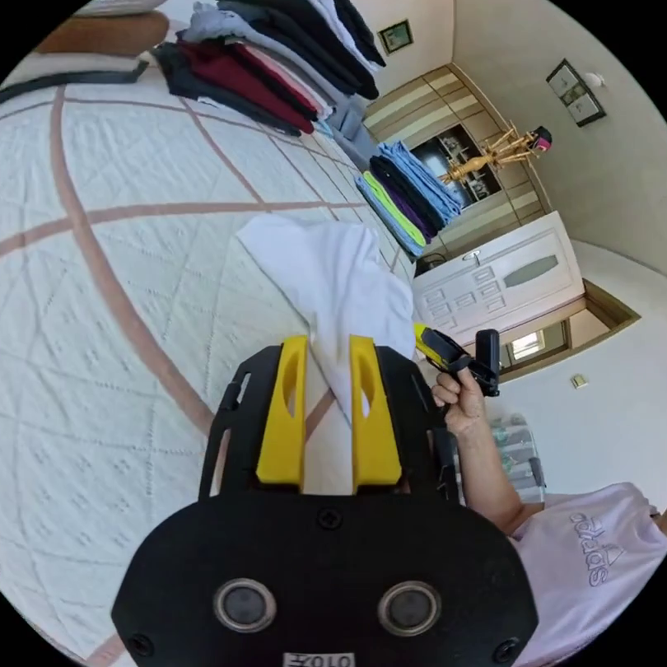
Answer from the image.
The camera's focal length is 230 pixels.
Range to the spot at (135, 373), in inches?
about 3.5in
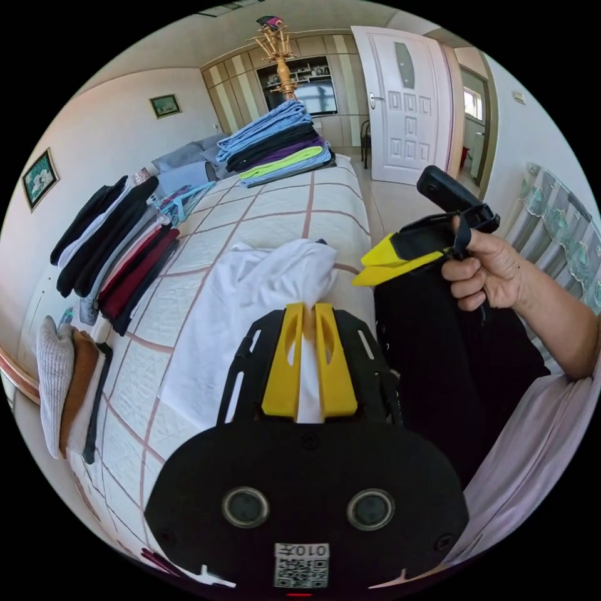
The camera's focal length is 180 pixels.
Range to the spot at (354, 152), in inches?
about 98.2in
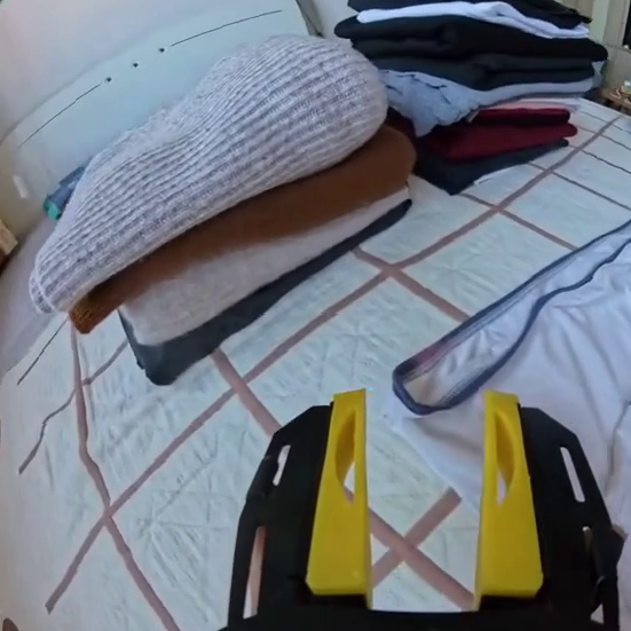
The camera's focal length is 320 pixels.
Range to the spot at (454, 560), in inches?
about 6.3in
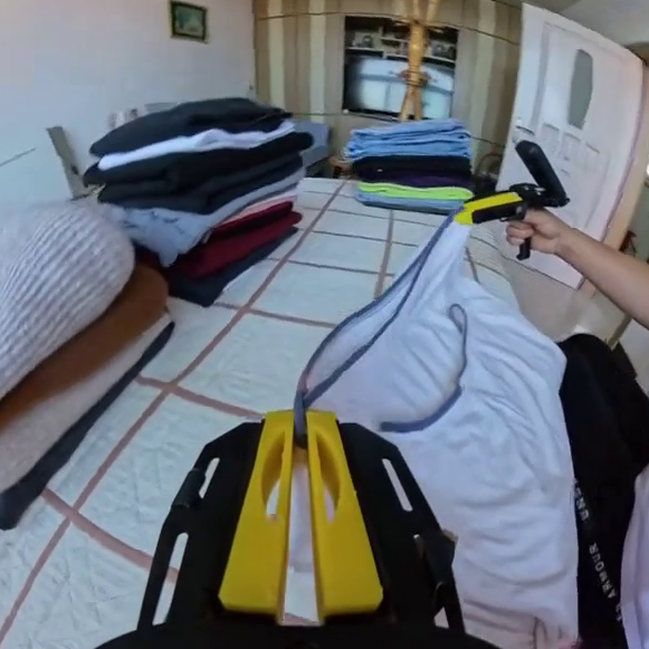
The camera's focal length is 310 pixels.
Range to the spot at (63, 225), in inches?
about 10.5in
